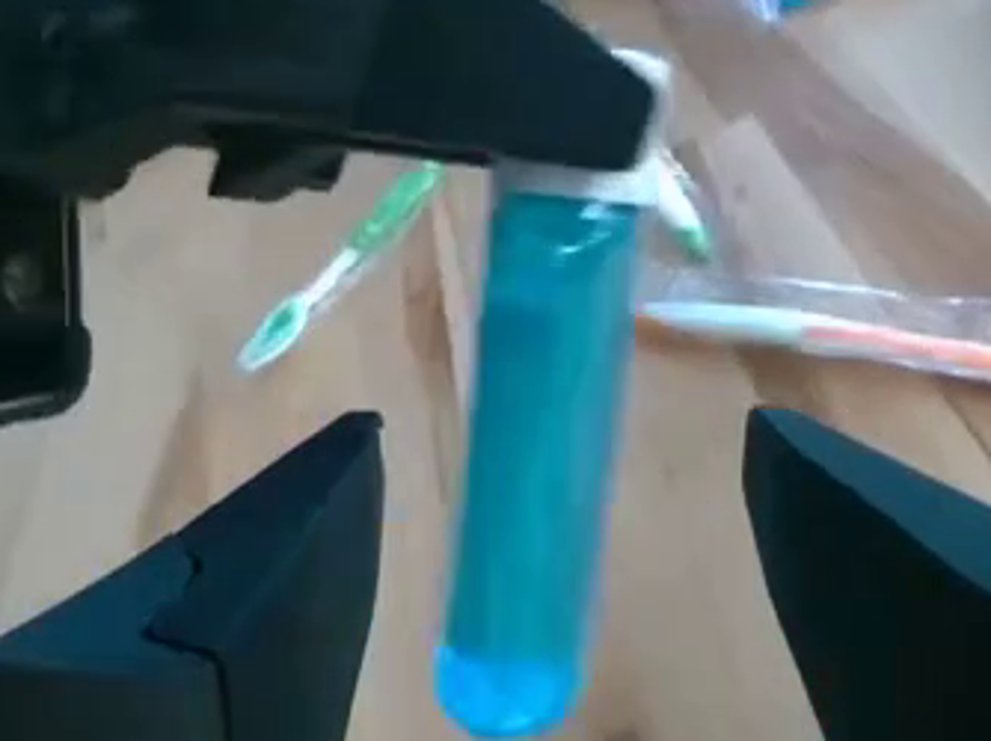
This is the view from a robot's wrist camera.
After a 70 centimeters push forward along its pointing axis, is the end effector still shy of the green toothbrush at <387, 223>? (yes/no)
no
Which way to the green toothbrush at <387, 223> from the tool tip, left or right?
left
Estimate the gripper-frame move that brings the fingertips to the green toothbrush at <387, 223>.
5.3 centimeters left, 6.4 centimeters down, 28.7 centimeters forward
